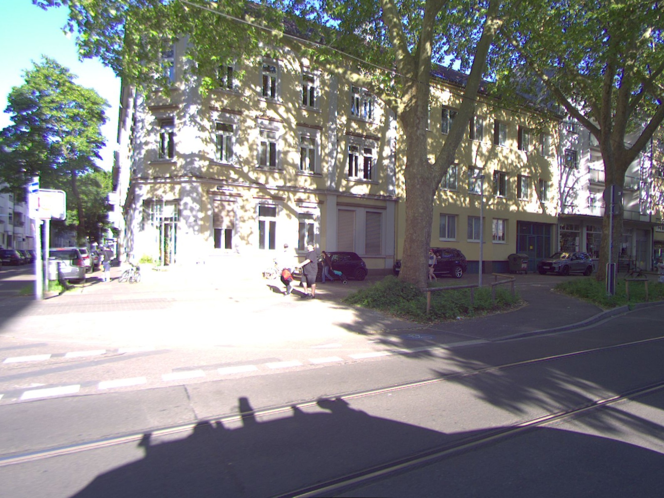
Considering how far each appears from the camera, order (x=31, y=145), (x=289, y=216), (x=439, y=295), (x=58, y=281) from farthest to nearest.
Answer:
(x=31, y=145)
(x=289, y=216)
(x=58, y=281)
(x=439, y=295)

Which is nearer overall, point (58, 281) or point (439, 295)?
point (439, 295)

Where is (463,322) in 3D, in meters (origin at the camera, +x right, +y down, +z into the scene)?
(2.99, 1.61, 9.17)

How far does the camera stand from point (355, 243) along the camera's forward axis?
24319 mm

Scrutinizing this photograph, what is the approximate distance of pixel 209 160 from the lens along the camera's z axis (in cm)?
2028

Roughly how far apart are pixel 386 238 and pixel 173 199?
12.2 metres

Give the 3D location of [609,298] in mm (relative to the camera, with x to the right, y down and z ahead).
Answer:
(8894, 1518, 12721)

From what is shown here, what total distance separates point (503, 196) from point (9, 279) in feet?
99.6

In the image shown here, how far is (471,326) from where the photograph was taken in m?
8.69

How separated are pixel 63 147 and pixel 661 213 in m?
57.4

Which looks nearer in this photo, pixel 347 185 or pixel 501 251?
pixel 347 185

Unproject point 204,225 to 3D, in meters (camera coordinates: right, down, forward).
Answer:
(-6.18, -1.10, 20.22)

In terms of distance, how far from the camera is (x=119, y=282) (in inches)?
655

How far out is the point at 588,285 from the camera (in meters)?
14.8

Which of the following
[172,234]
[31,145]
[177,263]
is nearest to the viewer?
[177,263]

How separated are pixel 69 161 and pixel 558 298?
102 feet

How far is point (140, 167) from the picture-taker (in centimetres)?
2061

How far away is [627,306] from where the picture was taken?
12.7 m

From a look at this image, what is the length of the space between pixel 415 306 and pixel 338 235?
14.0m

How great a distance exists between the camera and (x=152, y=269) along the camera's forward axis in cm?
1903

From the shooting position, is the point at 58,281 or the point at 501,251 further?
the point at 501,251

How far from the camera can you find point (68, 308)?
33.5 ft

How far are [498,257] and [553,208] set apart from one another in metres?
7.60
